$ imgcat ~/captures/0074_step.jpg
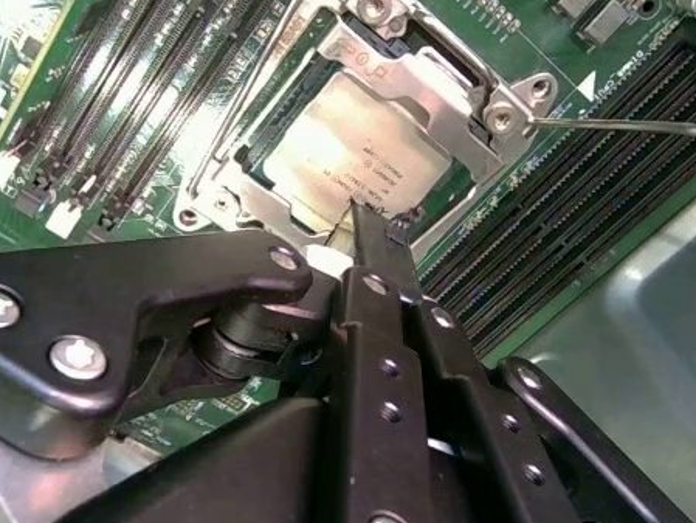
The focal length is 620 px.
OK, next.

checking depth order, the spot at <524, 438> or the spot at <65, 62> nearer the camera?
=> the spot at <524, 438>
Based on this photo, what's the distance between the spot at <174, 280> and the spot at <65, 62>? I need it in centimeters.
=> 9.2 centimetres
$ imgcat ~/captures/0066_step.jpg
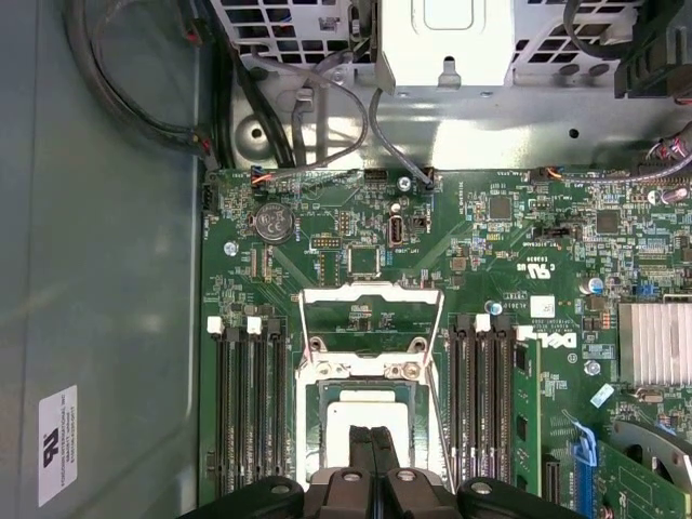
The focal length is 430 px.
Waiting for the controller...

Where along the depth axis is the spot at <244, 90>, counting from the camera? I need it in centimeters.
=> 25.0 centimetres
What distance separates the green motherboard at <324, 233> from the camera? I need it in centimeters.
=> 23.3 centimetres
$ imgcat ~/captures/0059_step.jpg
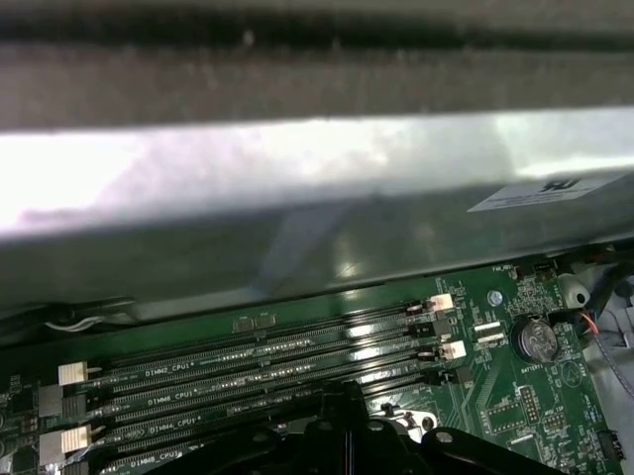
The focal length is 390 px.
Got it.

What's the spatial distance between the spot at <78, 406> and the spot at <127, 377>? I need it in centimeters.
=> 2.2 centimetres
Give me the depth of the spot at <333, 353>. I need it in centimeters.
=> 16.7 centimetres
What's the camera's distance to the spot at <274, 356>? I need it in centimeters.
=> 16.1 centimetres
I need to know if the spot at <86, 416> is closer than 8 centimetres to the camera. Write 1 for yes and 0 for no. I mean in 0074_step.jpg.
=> 1
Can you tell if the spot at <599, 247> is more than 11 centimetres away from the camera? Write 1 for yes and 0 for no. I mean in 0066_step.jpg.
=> 1
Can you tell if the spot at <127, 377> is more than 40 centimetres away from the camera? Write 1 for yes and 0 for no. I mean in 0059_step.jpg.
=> 0
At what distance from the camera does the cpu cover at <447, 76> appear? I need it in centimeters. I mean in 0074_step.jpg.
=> 15.6 centimetres
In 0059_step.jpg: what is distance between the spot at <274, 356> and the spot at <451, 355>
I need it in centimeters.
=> 7.3 centimetres
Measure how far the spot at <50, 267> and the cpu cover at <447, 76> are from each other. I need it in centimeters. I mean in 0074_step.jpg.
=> 11.1 centimetres
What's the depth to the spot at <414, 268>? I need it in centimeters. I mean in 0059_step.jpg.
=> 17.6 centimetres
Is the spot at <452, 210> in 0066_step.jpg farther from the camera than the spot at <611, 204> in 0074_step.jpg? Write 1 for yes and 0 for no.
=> 1
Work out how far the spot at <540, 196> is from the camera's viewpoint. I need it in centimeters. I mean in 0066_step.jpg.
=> 23.2 centimetres
